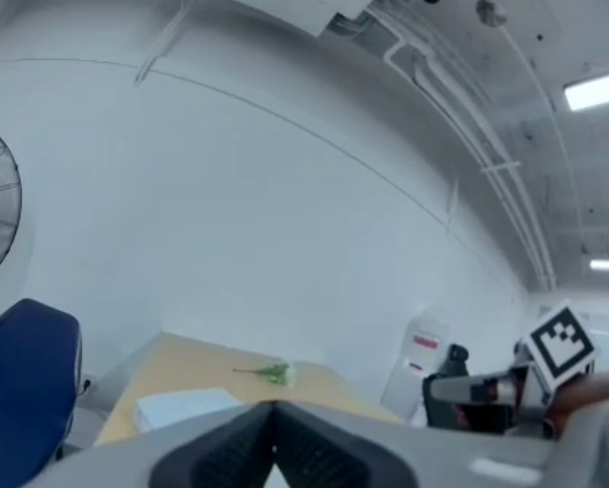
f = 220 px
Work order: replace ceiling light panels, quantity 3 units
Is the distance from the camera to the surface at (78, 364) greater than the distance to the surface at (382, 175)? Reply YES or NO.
NO

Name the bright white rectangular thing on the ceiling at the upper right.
a ceiling light

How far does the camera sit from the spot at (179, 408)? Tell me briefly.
The depth is 0.35 metres.

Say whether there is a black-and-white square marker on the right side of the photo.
yes, there is

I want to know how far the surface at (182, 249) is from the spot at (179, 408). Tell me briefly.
Looks like 0.87 metres.

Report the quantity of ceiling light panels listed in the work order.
The work order lists 3 units.

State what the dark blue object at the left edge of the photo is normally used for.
sitting on

